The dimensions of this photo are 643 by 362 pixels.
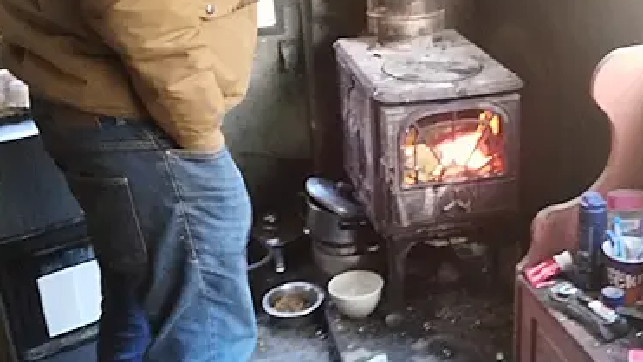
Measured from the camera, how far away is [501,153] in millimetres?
2078

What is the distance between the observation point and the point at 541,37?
2324 mm

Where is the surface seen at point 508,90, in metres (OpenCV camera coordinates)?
(0.44, -0.21, 2.01)

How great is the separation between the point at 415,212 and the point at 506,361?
415 mm

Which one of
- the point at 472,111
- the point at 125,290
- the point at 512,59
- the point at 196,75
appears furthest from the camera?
the point at 512,59

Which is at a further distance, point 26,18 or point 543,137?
point 543,137

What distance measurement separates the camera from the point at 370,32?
96.5 inches

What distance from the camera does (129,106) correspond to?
128cm

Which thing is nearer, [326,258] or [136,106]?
[136,106]

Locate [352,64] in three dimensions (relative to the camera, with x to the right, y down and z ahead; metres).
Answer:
(0.08, -0.30, 2.25)

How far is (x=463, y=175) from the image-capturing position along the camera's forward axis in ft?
6.87

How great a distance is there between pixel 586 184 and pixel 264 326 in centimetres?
92

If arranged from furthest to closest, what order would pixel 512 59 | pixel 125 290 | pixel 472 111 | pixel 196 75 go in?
pixel 512 59, pixel 472 111, pixel 125 290, pixel 196 75

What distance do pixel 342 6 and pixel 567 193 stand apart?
0.87 m

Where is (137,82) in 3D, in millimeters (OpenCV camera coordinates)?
(-256, -139, 1246)

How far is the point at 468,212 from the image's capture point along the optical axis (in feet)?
6.95

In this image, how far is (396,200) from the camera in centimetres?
208

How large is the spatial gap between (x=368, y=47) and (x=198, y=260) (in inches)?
46.0

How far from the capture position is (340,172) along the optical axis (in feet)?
9.10

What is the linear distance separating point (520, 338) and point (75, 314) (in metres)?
0.96

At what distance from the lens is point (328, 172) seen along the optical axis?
109 inches

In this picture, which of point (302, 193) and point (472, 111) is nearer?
point (472, 111)

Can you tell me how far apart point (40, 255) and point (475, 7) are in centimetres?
151
